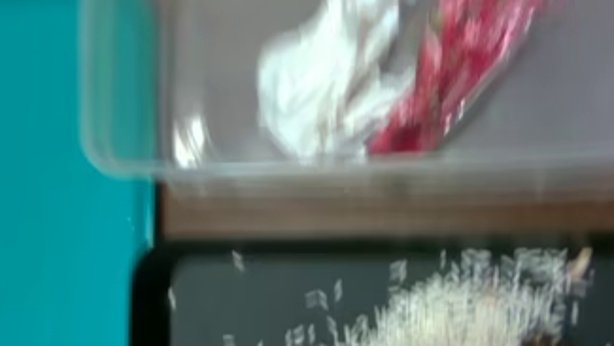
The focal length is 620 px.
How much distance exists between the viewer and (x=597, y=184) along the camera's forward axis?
1.117ft

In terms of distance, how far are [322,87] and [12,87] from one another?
0.709 feet

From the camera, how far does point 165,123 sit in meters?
0.363

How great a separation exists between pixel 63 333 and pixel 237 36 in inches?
8.22

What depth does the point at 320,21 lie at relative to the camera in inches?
12.80

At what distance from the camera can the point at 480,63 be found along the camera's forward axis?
0.324 metres

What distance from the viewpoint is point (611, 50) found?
35.0 centimetres

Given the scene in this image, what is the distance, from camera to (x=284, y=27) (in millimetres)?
371

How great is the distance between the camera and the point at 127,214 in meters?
0.363

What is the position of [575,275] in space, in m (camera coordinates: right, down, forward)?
(0.131, 0.051, 0.331)

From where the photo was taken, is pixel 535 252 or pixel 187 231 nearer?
pixel 535 252

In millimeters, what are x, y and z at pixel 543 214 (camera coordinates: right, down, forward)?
(119, 21, 340)

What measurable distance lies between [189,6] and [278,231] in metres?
0.152

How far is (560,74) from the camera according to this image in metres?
0.350

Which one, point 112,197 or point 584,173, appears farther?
point 112,197

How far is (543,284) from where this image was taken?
33.2 centimetres

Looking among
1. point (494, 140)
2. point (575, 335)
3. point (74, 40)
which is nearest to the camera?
point (575, 335)

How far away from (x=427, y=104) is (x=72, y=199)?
8.55 inches

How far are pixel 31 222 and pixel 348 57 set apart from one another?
22.0 centimetres

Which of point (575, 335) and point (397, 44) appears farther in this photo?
point (397, 44)

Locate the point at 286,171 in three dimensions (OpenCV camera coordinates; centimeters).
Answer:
(-1.1, -0.1, 30.4)

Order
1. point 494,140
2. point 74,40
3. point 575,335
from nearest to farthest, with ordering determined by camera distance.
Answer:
point 575,335, point 494,140, point 74,40

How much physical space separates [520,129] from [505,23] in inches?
2.25
